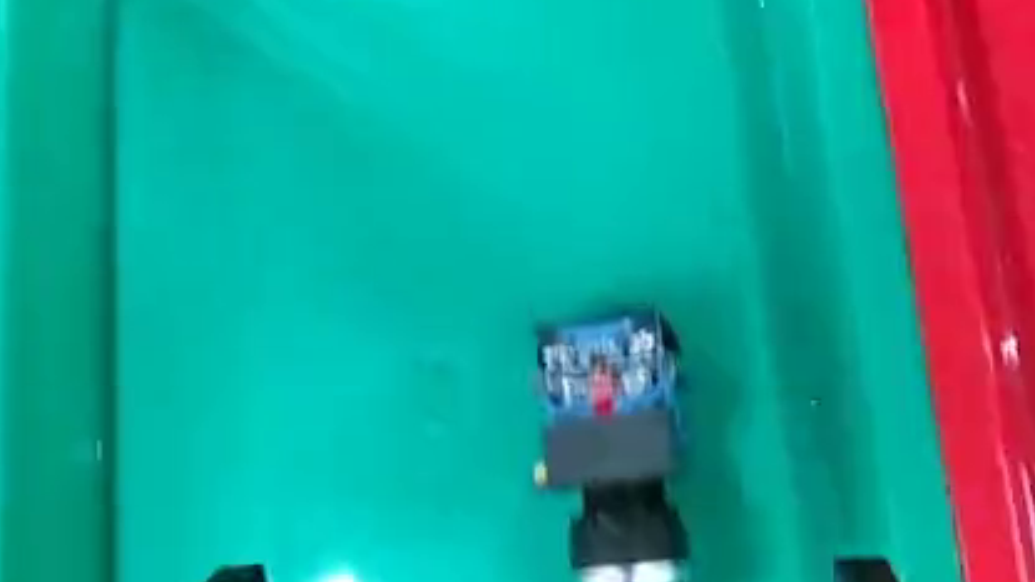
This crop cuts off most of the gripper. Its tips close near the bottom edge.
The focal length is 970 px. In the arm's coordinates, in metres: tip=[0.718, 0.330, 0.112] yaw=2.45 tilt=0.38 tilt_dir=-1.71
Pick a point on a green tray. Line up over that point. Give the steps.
Green tray: at (43, 254)
Spot straight below the gripper: (647, 523)
Offset right in the picture ≈ -0.185 m
Offset up in the picture ≈ 0.075 m
Picture right, in the arm's axes = (cos(yaw), sin(yaw)) = (cos(2.45), sin(2.45)) = (-0.770, 0.638)
Picture up, in the arm's axes = (-sin(yaw), cos(yaw)) = (-0.638, -0.770)
Move = offset right × picture right + offset up × picture up = -0.185 × (-0.770, 0.638) + 0.075 × (-0.638, -0.770) = (0.095, -0.176) m
Target = tip + move = (0.718, 0.330) + (0.095, -0.176) = (0.813, 0.154) m
Distance to move = √(0.095² + (-0.176)²) = 0.200 m
Lined up before the move (within 0.02 m)? 0.200 ≥ 0.02, so no
